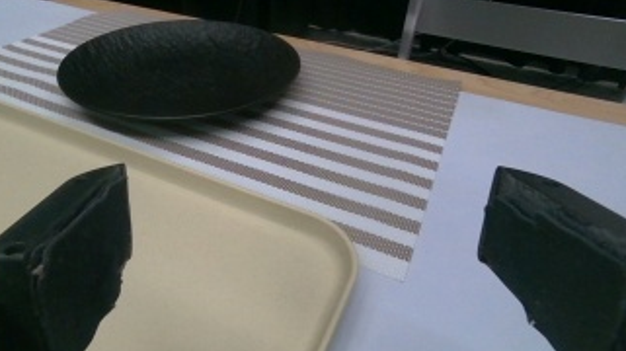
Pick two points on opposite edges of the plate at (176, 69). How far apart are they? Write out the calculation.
Physical size ≈ 20.2 cm
Edge pixels: (59, 70), (299, 70)
Size in pixels = 299 − 59 = 240 px
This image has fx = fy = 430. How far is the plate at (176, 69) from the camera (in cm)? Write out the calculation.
Distance from the camera = focal length × physical size / size in pixels = 430 × 20.2 / 240 = 36.2 cm
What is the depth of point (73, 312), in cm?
6.8
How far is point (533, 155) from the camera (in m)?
0.308
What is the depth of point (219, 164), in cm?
29.1
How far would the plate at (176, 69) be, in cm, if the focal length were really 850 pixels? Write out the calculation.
Distance from the camera = focal length × physical size / size in pixels = 850 × 20.2 / 240 = 71.5 cm
